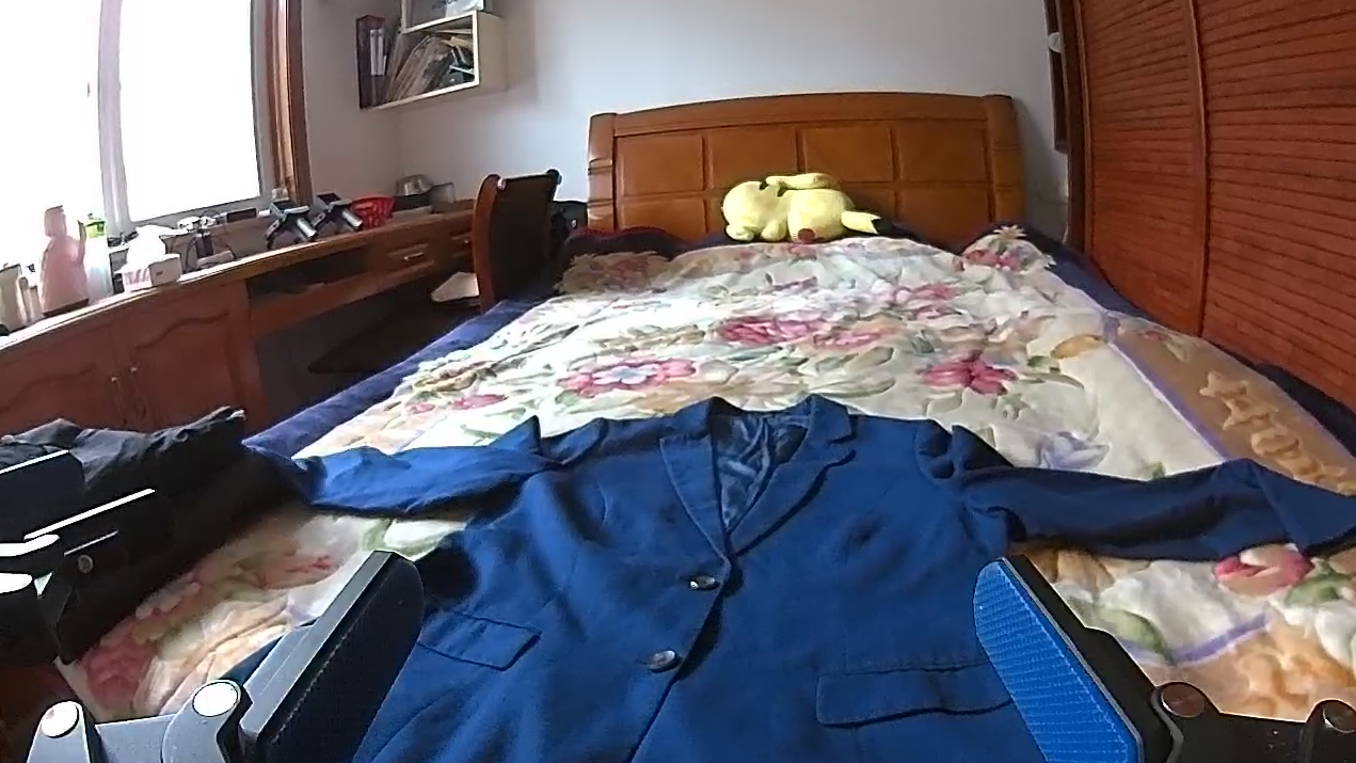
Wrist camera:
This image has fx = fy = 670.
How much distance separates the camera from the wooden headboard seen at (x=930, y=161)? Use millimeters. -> roughly 1770mm
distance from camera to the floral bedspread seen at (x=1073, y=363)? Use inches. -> roughly 29.7in
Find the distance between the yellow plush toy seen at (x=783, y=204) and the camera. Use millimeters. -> roughly 1759mm
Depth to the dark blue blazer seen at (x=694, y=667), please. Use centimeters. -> roughly 35.0cm
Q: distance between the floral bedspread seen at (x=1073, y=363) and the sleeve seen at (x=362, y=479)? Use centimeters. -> roughly 84.3cm
